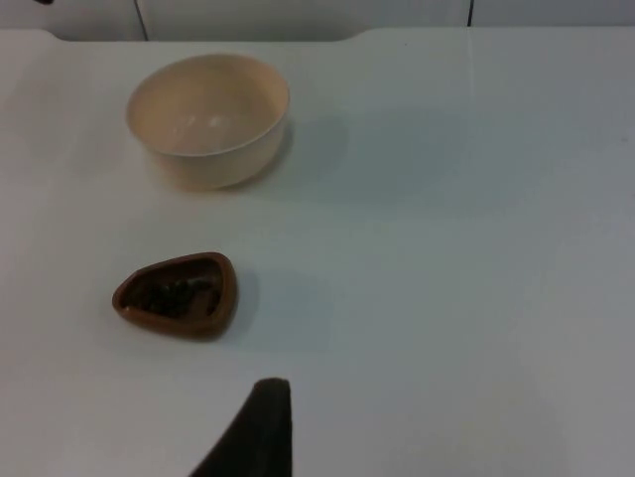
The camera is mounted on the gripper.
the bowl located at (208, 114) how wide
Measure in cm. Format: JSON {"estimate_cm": 13.8}
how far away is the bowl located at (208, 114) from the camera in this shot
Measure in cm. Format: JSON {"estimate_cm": 60.8}
